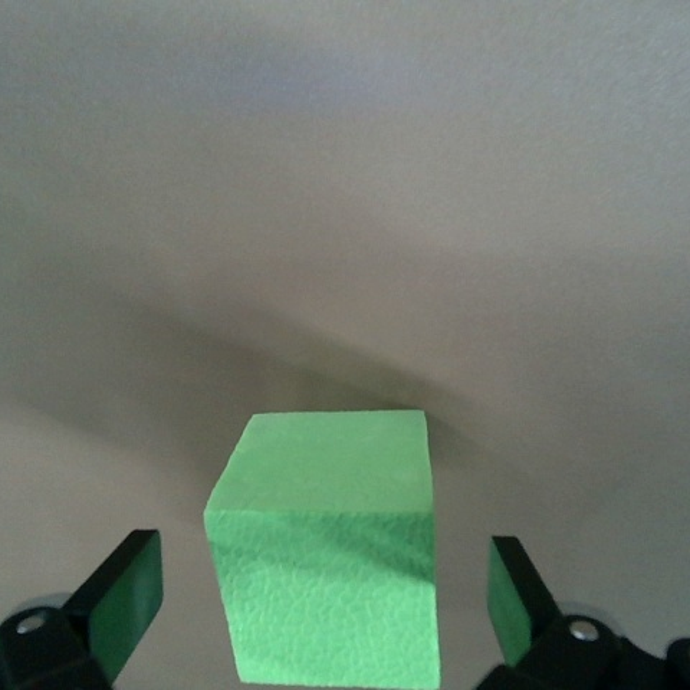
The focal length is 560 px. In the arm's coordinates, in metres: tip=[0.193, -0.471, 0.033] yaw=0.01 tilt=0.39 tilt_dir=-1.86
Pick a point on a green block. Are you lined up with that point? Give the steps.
Green block: pixel (329, 562)
Where the gripper would land: (326, 561)
Gap right in the picture ≈ 0.005 m
Gap up in the picture ≈ 0.019 m
Picture right, in the arm's axes = (cos(yaw), sin(yaw)) = (cos(0.01), sin(0.01)) = (1.000, 0.010)
Picture up, in the arm's axes = (-sin(yaw), cos(yaw)) = (-0.010, 1.000)
Move = gap right × picture right + gap up × picture up = 0.005 × (1.000, 0.010) + 0.019 × (-0.010, 1.000) = (0.005, 0.019) m
New position = tip + move = (0.193, -0.471) + (0.005, 0.019) = (0.198, -0.452) m
Length of the move = √(0.005² + 0.019²) = 0.01965 m
Lined up (within 0.02 m)? 0.01965 < 0.02, so yes
